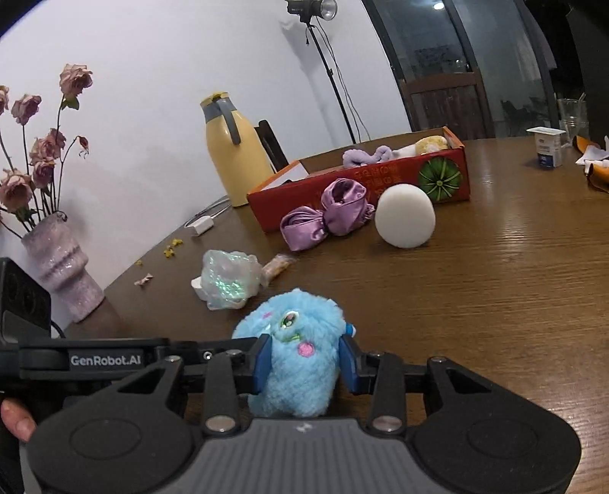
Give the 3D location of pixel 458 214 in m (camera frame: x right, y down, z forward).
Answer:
(0.180, -0.071, 0.293)

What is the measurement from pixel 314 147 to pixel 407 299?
68.80 inches

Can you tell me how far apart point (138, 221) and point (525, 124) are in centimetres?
241.2

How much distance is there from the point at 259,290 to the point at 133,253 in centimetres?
60.8

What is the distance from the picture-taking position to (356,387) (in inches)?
3.69

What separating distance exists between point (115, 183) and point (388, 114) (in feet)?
5.777

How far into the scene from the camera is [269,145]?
124.0 centimetres

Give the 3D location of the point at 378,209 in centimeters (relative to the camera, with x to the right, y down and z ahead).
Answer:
(7.2, -6.4, 26.7)

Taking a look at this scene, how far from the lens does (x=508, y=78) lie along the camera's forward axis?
4.026 feet

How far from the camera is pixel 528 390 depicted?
10.8cm

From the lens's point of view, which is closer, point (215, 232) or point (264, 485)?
point (264, 485)

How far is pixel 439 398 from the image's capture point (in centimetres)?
6.3

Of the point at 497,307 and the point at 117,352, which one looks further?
the point at 497,307

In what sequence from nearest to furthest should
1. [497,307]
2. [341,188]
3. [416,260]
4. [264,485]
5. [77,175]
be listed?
[264,485] → [497,307] → [416,260] → [341,188] → [77,175]

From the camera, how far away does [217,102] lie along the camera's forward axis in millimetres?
583

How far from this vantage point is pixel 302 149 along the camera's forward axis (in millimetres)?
1594

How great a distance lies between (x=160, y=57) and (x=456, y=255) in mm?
1156

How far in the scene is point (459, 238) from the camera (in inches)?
9.98

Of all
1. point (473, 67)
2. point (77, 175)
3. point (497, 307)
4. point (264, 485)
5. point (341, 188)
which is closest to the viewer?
point (264, 485)

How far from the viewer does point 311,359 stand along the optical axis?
0.127 m

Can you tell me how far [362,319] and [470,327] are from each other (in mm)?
83

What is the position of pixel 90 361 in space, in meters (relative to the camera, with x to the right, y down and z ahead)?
(-0.093, 0.038, 0.092)
